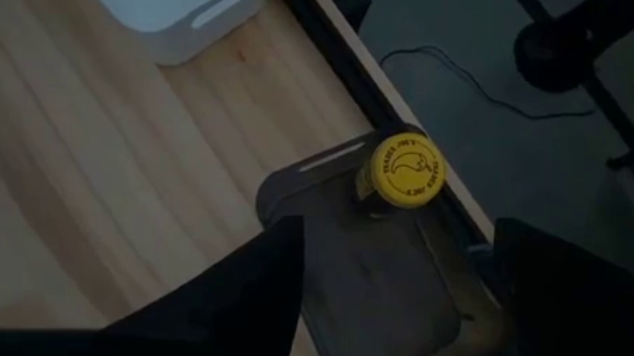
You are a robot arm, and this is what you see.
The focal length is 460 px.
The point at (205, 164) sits 395 mm from the camera.
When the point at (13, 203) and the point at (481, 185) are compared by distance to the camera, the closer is the point at (13, 203).
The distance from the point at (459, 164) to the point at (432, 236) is 961 mm.
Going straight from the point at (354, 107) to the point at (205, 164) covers 141 mm.
